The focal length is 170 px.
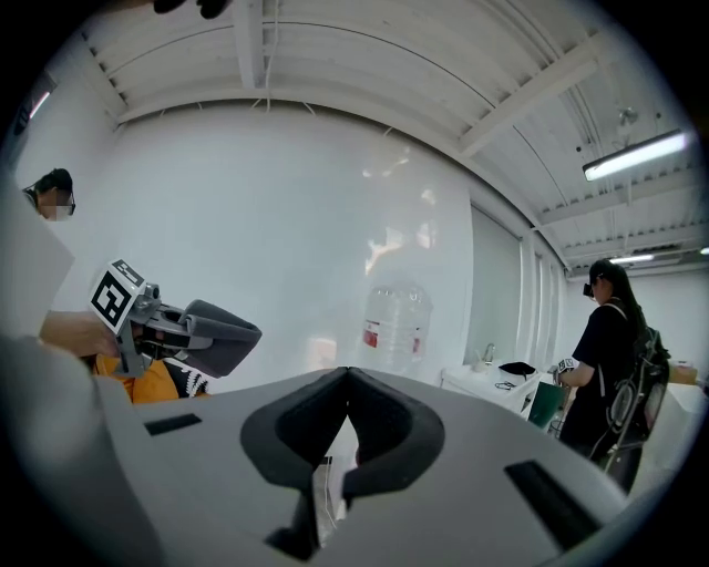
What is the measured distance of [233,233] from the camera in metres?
0.828

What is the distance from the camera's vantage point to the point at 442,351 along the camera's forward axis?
1.120 meters

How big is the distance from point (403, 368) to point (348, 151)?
1.425 m

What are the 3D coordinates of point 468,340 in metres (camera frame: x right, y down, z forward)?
(1.023, 0.510, 1.294)

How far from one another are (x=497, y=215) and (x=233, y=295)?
2.819 meters

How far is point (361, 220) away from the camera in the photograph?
3.421 feet

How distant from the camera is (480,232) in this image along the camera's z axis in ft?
5.272

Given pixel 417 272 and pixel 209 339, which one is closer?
pixel 209 339

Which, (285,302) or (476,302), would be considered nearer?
(285,302)

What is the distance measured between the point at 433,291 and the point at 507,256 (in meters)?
1.673

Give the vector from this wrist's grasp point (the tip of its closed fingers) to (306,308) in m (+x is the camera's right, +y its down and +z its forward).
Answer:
(-0.262, 0.085, 0.805)

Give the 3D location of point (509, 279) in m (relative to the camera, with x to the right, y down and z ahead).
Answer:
(2.016, -0.056, 1.721)

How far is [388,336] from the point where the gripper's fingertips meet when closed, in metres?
0.533

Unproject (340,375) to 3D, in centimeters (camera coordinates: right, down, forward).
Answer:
(-0.9, 5.9, 9.9)

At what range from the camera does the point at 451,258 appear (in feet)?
3.999

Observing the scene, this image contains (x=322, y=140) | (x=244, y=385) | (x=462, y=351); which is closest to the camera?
(x=244, y=385)

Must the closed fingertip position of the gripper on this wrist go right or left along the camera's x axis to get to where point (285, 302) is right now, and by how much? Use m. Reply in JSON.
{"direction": "left", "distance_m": 0.375}

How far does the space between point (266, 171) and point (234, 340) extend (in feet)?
3.722

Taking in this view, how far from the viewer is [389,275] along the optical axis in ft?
3.475

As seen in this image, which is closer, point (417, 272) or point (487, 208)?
point (417, 272)

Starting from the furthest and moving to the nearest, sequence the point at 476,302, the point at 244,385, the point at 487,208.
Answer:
the point at 487,208
the point at 476,302
the point at 244,385

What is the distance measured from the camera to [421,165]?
1.240 metres

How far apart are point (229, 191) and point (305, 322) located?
0.957 metres

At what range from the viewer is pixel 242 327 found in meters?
0.249

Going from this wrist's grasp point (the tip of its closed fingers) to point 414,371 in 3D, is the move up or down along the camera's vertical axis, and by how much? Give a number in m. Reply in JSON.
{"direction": "down", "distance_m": 0.287}

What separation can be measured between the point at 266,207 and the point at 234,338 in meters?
0.923

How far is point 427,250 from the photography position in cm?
115.8
